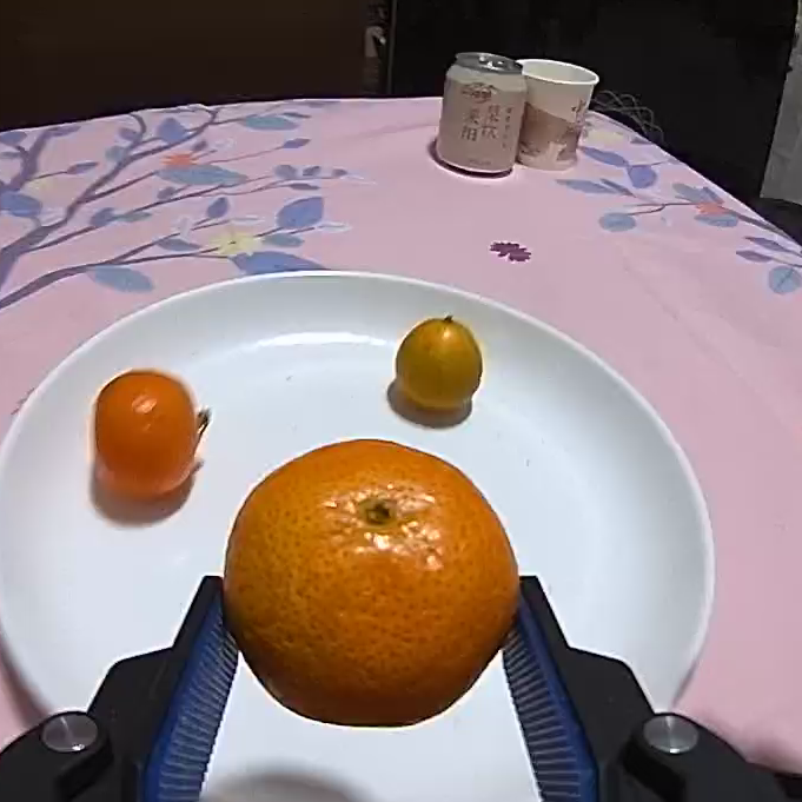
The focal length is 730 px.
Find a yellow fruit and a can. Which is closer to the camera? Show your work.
Yellow fruit: pixel (439, 362), depth ≈ 29.7 cm
Can: pixel (485, 91), depth ≈ 50.8 cm
Comparison: 29.7 < 50.8
Closer: yellow fruit
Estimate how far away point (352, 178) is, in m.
0.524
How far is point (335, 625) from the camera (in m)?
0.097
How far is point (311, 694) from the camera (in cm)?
9.9
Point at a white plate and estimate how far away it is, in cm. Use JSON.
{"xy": [590, 484], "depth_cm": 28.8}
